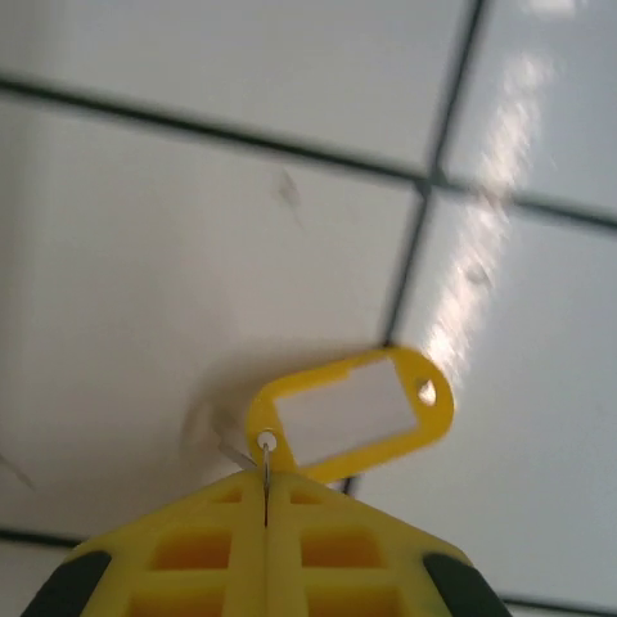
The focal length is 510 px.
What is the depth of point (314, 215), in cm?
10.8
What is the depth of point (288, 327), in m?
0.113
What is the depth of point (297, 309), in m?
0.112
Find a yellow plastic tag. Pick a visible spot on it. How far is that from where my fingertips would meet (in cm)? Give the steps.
Where the fingertips would meet: at (267, 496), depth ~ 9.4 cm
Yellow plastic tag: at (346, 417), depth ~ 10.9 cm
Forward = object depth - fingertip depth = 10.9 - 9.4 = 1.5 cm
Right of the fingertips ~ 1.7 cm
Down from the fingertips ~ -1.2 cm
Straight-line distance = sqrt(forward**2 + right**2 + down**2) = sqrt(1.5**2 + 1.7**2 + (-1.2)**2) = 2.6 cm
